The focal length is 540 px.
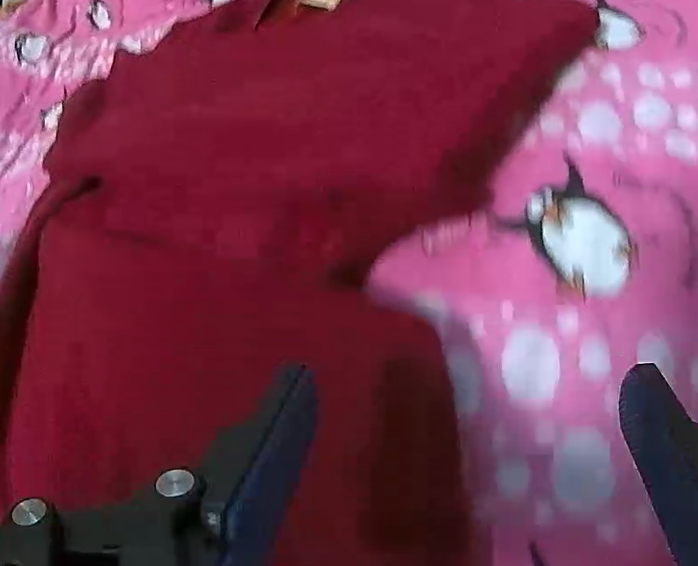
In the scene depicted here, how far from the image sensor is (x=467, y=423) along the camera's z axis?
159 mm

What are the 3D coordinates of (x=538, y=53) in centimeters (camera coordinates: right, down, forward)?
(7.8, -9.8, 20.7)

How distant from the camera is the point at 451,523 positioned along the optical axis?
14.5cm

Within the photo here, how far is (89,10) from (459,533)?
681 mm

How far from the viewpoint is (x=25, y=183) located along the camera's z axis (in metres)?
0.437

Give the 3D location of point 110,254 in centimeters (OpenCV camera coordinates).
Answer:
(-11.9, -1.2, 25.1)

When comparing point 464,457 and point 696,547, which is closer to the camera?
point 696,547

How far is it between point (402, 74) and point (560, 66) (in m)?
0.076

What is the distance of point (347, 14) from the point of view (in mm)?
325

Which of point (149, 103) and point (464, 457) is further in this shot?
point (149, 103)

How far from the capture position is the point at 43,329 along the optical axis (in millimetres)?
264

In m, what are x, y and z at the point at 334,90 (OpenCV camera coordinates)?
(-0.008, -0.087, 0.238)

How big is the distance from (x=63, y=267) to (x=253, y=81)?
0.475 ft

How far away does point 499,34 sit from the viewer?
218 mm

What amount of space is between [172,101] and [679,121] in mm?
280

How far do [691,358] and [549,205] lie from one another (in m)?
0.076

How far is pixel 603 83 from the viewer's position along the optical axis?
0.210 meters

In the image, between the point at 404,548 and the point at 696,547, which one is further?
the point at 404,548

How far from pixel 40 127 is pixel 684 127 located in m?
0.628

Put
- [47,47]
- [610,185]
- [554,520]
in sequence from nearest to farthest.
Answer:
1. [554,520]
2. [610,185]
3. [47,47]

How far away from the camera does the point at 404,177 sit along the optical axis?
0.193m

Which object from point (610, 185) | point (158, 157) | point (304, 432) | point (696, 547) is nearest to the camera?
point (696, 547)

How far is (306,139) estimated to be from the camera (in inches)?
8.94
